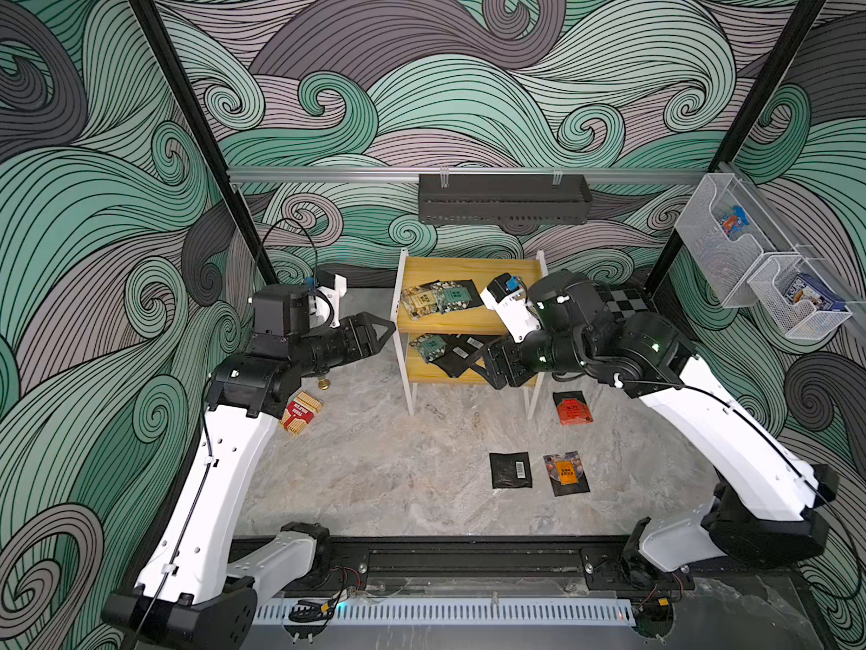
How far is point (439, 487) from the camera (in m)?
0.853
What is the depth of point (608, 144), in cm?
93.7
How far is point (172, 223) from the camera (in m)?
0.816
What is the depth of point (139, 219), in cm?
72.9
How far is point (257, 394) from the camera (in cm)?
43.3
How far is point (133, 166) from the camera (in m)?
0.713
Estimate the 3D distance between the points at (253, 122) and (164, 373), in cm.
58.0
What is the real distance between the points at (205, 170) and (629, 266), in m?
1.194
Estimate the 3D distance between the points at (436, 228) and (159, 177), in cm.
64.1
